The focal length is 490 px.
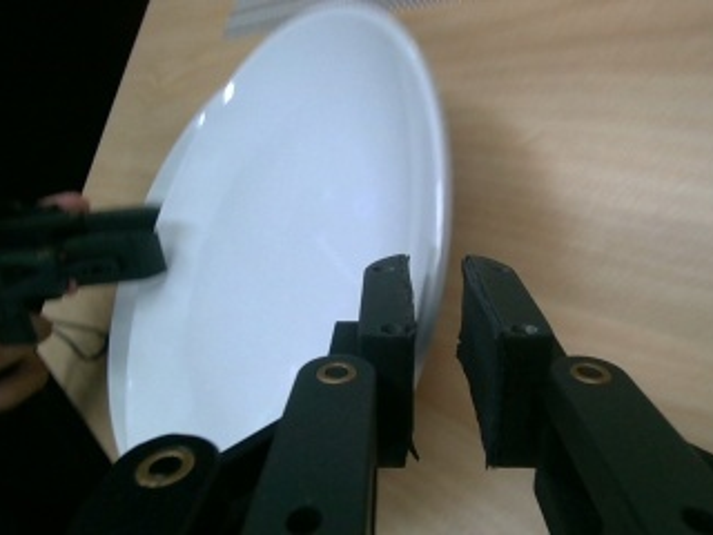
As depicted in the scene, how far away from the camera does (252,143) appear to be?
0.758 feet

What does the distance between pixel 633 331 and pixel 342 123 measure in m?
0.126

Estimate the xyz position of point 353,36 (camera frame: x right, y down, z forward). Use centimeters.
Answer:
(-0.1, -8.3, 17.5)

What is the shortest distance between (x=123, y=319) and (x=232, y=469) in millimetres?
226

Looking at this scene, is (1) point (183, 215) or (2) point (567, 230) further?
(1) point (183, 215)

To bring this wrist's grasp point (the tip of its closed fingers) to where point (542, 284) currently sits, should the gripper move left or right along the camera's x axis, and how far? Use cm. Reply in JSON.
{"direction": "right", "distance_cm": 3.6}

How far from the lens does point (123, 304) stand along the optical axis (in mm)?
265

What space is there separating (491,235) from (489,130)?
37 mm

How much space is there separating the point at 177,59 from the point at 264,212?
226mm

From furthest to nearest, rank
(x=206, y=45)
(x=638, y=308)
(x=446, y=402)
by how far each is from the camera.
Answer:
(x=206, y=45) → (x=446, y=402) → (x=638, y=308)

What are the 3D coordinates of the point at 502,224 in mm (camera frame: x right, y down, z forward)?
(46, -14, 149)

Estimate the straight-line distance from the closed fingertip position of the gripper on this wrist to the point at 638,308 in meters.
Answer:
0.054

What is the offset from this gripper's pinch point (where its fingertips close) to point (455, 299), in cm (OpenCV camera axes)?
(1.4, 0.4, 4.4)

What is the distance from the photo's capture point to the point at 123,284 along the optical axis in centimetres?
26.9

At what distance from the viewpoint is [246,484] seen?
0.064 meters

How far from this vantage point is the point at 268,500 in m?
0.049

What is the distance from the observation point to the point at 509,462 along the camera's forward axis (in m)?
0.076

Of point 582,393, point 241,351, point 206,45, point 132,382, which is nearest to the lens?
point 582,393

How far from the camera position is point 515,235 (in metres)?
0.145

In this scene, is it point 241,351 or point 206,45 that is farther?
point 206,45

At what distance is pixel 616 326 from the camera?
4.70 inches

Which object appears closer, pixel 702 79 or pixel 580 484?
pixel 580 484

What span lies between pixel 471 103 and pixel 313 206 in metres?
0.072

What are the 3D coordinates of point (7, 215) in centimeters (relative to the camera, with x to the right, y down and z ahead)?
(-18.1, -2.7, 26.7)

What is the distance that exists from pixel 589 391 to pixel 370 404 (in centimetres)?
2.9

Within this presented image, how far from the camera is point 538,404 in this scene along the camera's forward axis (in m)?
0.072

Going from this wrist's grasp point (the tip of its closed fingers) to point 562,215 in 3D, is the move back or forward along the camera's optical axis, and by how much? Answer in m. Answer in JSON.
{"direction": "forward", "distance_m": 0.025}
